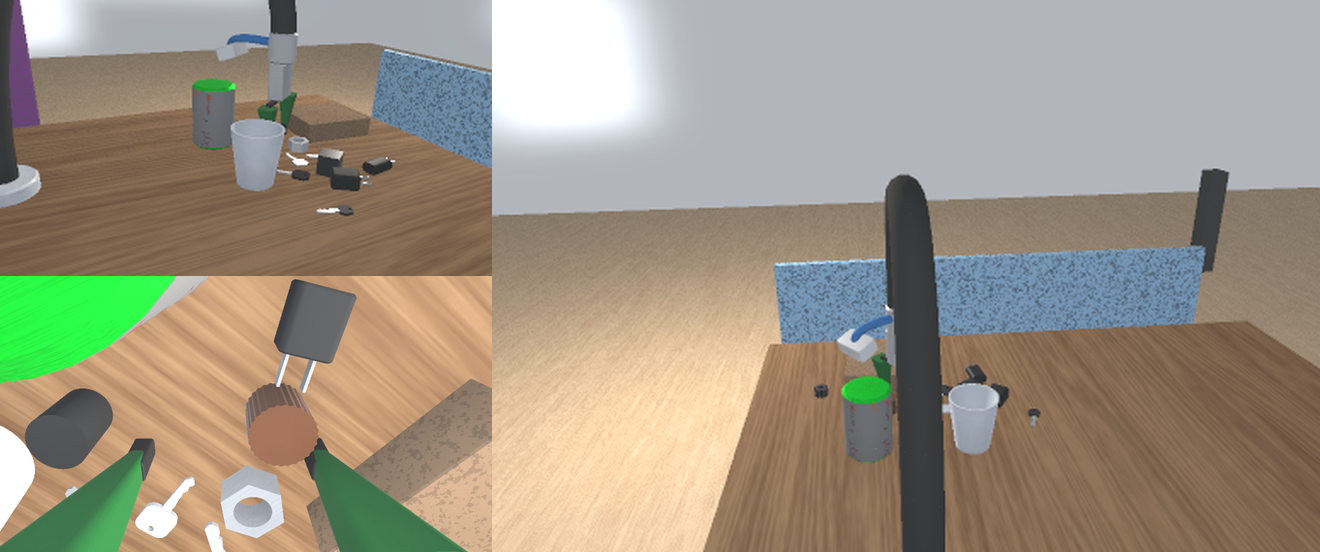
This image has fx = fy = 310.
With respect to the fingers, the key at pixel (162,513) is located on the left.
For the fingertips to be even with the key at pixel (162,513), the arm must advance 1 centimetre.
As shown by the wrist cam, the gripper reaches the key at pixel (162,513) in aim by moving down.
